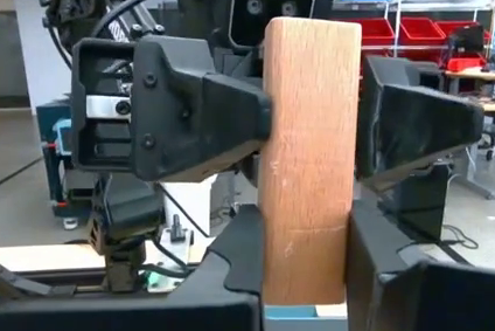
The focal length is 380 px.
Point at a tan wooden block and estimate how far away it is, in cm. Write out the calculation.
Pixel: (308, 156)
Opposite edges: (301, 304), (313, 20)
Size in pixels = √((313 − 301)² + (304 − 20)²) = 284 px
True size ≈ 7.3 cm
Depth = focal length × true size / size in pixels = 380 × 7.3 / 284 = 9.8 cm
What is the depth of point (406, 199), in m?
2.32
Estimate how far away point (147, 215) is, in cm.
48.1
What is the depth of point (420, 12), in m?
4.50
